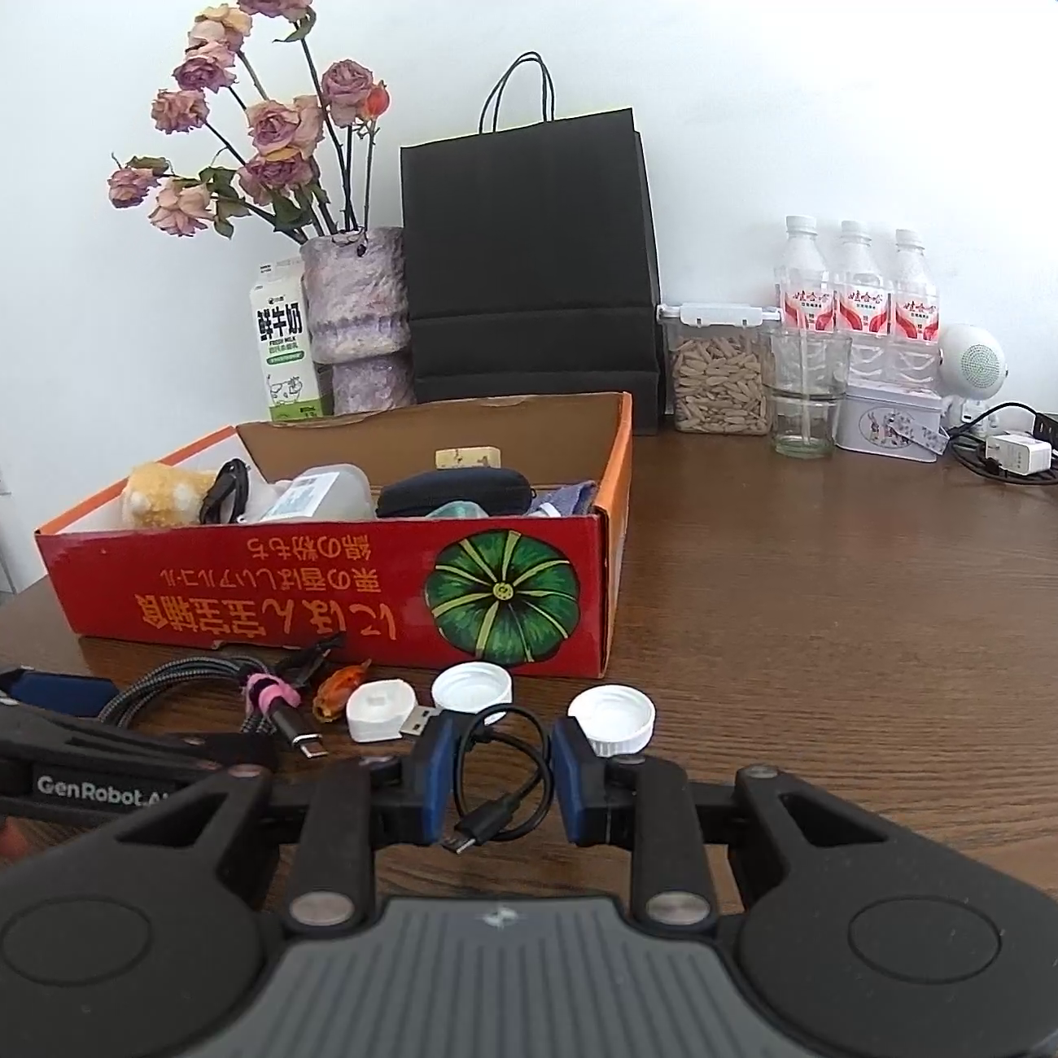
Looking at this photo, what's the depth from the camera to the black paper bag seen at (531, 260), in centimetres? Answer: 53.2
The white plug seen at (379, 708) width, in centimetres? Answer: 2.7
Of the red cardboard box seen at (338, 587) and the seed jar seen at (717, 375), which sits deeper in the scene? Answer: seed jar
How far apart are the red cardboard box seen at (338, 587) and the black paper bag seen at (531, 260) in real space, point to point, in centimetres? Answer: 44.2
